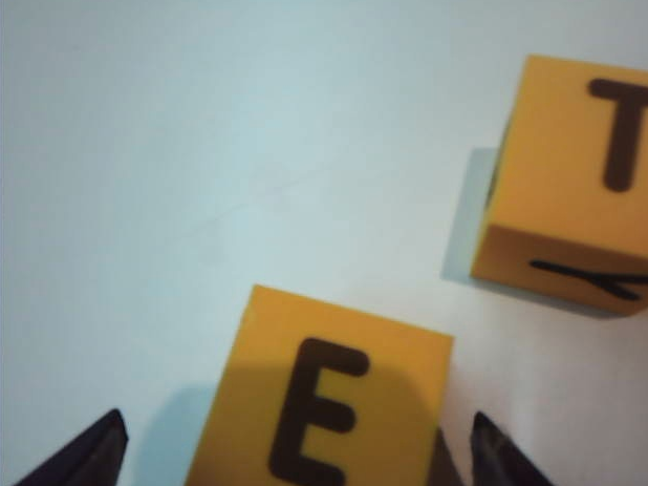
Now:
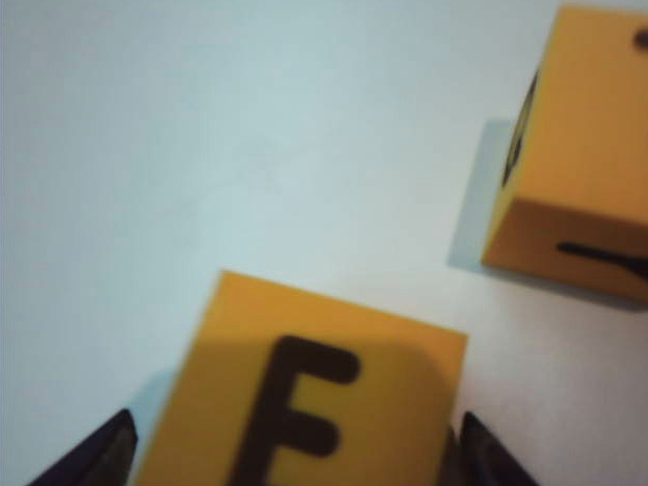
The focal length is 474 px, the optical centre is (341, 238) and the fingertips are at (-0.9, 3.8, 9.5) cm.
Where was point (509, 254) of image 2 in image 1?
[492, 269]
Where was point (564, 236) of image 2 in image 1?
[535, 255]
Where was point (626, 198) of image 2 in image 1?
[580, 225]
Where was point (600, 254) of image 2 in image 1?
[566, 270]
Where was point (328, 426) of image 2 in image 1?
[347, 409]
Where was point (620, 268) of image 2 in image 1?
[584, 281]
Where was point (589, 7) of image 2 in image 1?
[553, 58]
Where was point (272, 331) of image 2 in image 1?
[298, 334]
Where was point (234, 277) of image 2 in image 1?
[265, 290]
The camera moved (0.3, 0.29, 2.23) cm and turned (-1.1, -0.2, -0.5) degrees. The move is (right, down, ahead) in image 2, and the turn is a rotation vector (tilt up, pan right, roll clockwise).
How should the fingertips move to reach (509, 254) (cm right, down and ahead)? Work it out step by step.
Same point in image 1: (492, 269)
Lens distortion: small
Without the rotation = (492, 269) rotated by (1.1, 0.2, 0.5) degrees = (493, 261)
Disparity in x = 493 - 509 = -16 px
Pixels from centre = 493 - 341 = 152 px
Depth = (focal length * move right - pixels from centre * move ahead) / disparity = (474 * 0.3 - 152 * 2.23) / (-16) = (142.2 - 338.96) / (-16) = -196.76 / (-16) = 12.3 cm
Right of the camera = (x - centre x) * depth / focal length = (509 - 341) * 12.3 / 474 = 4.4 cm
Down from the camera = (y - centre y) * depth / focal length = (254 - 238) * 12.3 / 474 = 0.4 cm
Offset = (right, down, depth) - fingertips = (4.4, 0.4, 12.3) - (-0.9, 3.8, 9.5) = (5.3, -3.4, 2.8) cm
Is that point where the fingertips would close? no
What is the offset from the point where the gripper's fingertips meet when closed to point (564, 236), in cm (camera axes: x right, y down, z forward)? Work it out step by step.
Same point in image 1: (535, 255)
Lens distortion: small
Without the rotation = (535, 255) rotated by (1.1, 0.2, 0.5) degrees = (537, 248)
Disparity in x = 537 - 564 = -27 px
Pixels from centre = 537 - 341 = 196 px
Depth = (focal length * move right - pixels from centre * move ahead) / disparity = (474 * 0.3 - 196 * 2.23) / (-27) = (142.2 - 437.08) / (-27) = -294.88 / (-27) = 10.9 cm
Right of the camera = (x - centre x) * depth / focal length = (564 - 341) * 10.9 / 474 = 5.1 cm
Down from the camera = (y - centre y) * depth / focal length = (236 - 238) * 10.9 / 474 = 0.0 cm
Offset = (right, down, depth) - fingertips = (5.1, 0.0, 10.9) - (-0.9, 3.8, 9.5) = (6.0, -3.8, 1.4) cm
Is that point where the fingertips would close? no
